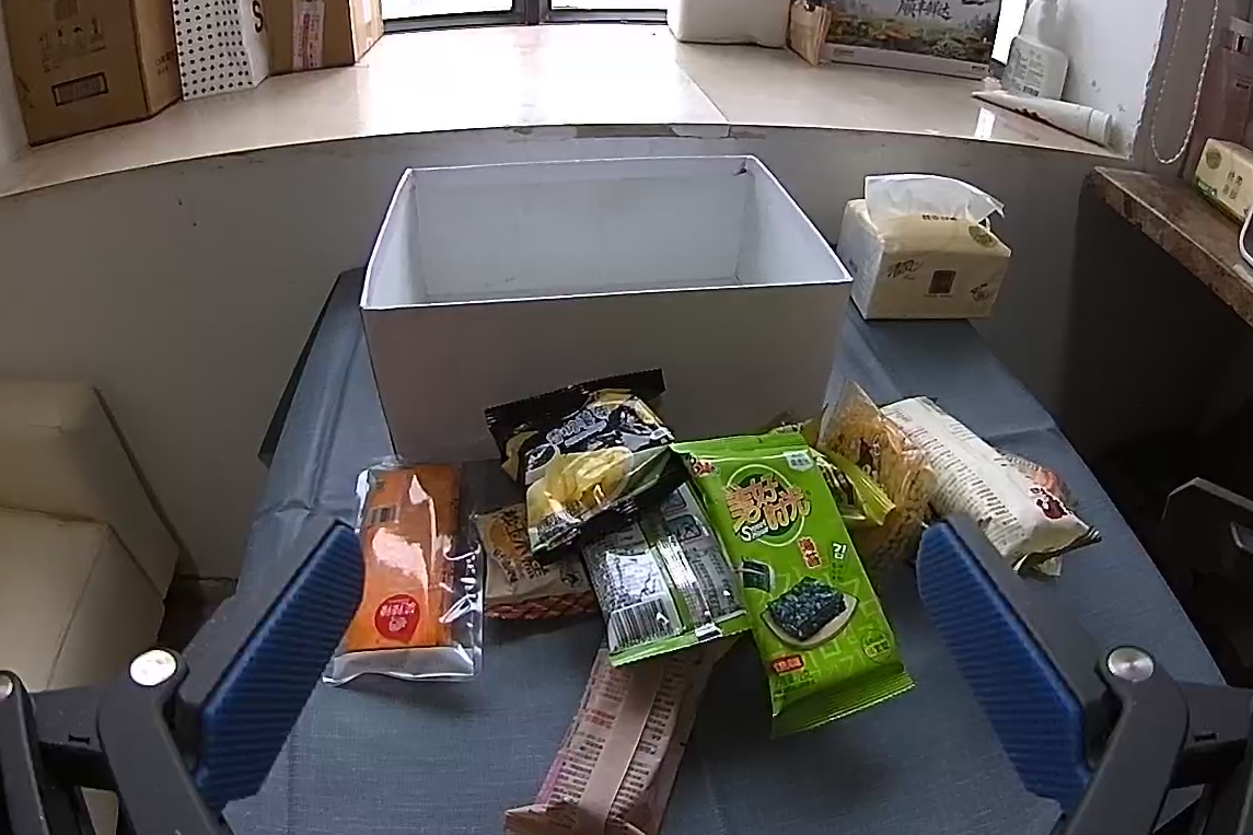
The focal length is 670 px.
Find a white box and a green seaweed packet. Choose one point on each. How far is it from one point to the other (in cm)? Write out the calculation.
White box: pixel (522, 277), depth ≈ 57.4 cm
Green seaweed packet: pixel (825, 642), depth ≈ 26.3 cm
Offset in the image plane ≈ 25.9 cm
Depth offset = 57.4 − 26.3 = 31.1 cm
Straight-line distance = √(offset in the image plane² + depth offset²) = √(25.9² + 31.1²) = 40.5 cm
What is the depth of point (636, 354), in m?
0.390
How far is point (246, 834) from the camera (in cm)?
20.1
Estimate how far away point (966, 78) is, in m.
0.916
